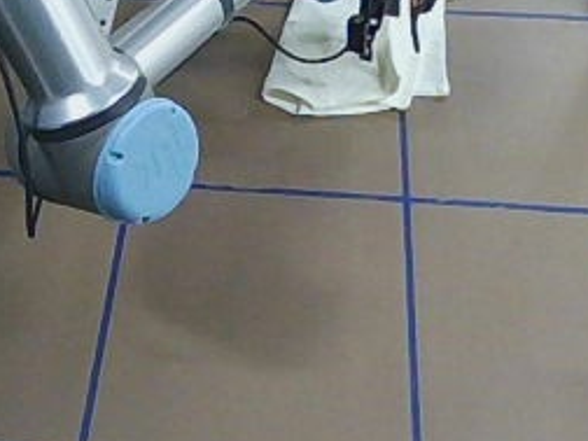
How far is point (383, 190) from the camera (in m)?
1.249
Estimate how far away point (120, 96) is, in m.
0.741
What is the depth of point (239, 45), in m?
1.406
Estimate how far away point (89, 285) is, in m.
1.150
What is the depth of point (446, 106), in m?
1.342
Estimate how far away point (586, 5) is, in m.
1.468
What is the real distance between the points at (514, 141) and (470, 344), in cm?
35.8
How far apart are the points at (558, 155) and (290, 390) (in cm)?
55.8
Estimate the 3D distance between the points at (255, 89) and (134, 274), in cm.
37.7
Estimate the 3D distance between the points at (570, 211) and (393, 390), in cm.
39.1
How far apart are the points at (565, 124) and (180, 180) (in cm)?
75.7
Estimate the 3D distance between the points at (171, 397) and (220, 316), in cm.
12.7
